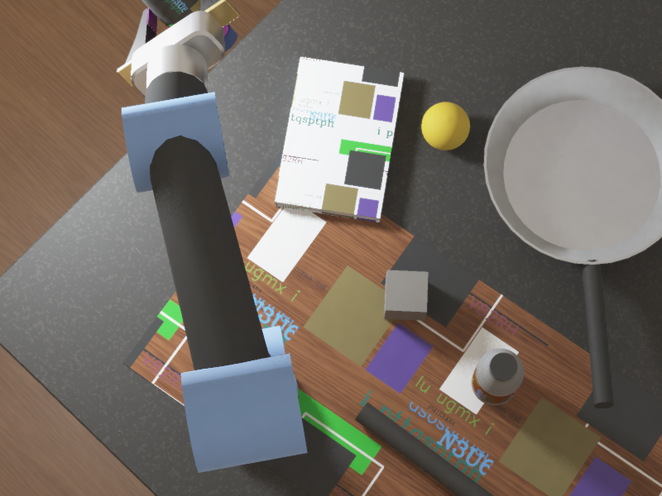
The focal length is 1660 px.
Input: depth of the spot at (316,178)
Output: ~1.94 metres
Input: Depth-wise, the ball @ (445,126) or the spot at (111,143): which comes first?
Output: The ball @ (445,126)
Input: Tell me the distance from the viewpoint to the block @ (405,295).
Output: ~1.88 metres
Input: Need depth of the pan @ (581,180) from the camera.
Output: ~1.96 metres
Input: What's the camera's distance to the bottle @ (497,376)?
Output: ~1.79 metres
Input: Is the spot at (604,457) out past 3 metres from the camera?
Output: No
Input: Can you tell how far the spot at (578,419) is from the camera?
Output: ~1.89 metres
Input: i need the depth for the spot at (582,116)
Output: ~1.98 metres
